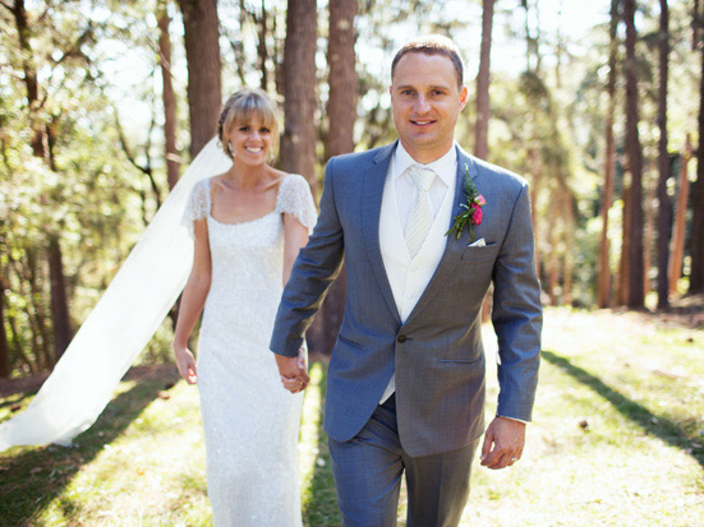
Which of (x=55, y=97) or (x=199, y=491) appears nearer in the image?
(x=199, y=491)

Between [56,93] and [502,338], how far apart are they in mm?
11206

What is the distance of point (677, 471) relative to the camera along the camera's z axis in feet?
15.0

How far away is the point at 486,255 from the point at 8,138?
23.7ft

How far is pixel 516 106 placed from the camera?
17.5m

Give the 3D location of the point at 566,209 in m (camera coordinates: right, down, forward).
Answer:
(7.88, -1.97, 21.12)

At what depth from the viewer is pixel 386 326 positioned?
2.31 m

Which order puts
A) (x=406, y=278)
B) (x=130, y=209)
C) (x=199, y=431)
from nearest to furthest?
(x=406, y=278) → (x=199, y=431) → (x=130, y=209)

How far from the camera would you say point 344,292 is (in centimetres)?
900

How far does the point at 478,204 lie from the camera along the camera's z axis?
2.20 m

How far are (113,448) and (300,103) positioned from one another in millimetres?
4941

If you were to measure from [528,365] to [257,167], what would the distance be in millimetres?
2101

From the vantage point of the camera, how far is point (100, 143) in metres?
15.1

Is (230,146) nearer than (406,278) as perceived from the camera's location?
No

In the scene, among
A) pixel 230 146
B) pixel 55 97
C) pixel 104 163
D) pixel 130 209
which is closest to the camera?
pixel 230 146

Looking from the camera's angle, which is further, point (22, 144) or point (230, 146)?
point (22, 144)

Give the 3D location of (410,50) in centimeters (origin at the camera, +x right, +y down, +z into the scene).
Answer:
(23, -82, 223)

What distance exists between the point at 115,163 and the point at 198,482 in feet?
44.2

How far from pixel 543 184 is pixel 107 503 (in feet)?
56.5

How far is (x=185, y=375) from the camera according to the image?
11.4 feet

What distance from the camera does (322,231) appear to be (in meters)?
2.50

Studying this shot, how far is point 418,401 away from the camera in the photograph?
2.30 meters

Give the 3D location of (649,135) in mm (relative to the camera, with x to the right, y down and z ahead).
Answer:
(11356, -4873, 21899)
